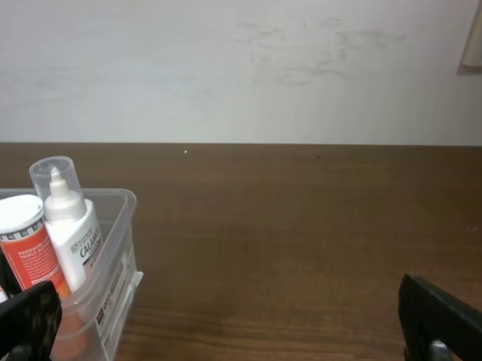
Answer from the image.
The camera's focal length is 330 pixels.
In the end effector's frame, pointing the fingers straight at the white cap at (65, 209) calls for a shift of 104 millimetres to the left and 40 millimetres down.
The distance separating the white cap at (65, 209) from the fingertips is 166 millimetres.
